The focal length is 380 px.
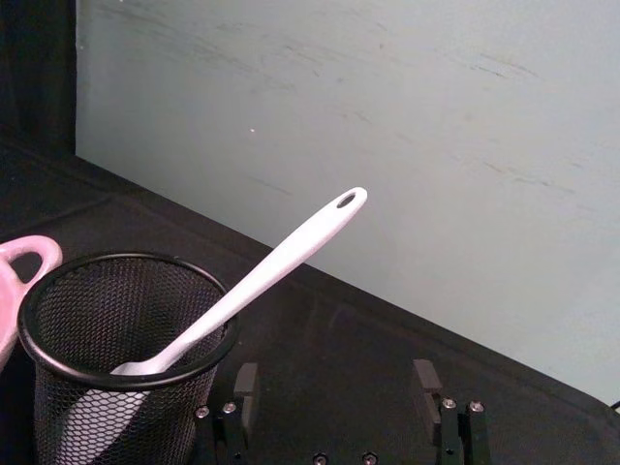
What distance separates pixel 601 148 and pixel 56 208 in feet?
2.44

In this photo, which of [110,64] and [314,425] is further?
[110,64]

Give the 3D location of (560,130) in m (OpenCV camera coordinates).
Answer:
(0.391, -0.160, 0.589)

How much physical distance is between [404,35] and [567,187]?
36.1cm

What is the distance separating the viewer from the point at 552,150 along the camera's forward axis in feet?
1.98

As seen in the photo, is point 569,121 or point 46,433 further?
point 569,121

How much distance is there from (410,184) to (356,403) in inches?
18.40

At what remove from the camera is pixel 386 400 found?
1.025 feet

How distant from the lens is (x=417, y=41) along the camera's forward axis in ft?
1.98

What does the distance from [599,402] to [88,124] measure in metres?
1.01

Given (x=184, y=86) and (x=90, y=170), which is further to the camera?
(x=184, y=86)

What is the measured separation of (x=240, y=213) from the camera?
0.82 metres

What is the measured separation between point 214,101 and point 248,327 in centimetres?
54.2

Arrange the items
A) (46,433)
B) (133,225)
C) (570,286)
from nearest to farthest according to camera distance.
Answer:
1. (46,433)
2. (133,225)
3. (570,286)

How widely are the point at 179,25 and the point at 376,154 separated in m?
0.44

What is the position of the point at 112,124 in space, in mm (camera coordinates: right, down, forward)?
(-431, -238, 830)

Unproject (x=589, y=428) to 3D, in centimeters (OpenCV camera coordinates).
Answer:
(25.9, 18.1, 35.0)

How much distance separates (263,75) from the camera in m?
0.69

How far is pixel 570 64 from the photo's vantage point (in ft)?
1.82

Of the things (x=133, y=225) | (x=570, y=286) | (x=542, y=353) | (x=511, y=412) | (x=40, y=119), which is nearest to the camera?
(x=511, y=412)

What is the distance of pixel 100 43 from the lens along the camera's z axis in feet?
2.53

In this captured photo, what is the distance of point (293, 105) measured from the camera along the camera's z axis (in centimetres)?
69.7

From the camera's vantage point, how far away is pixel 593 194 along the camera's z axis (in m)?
0.61
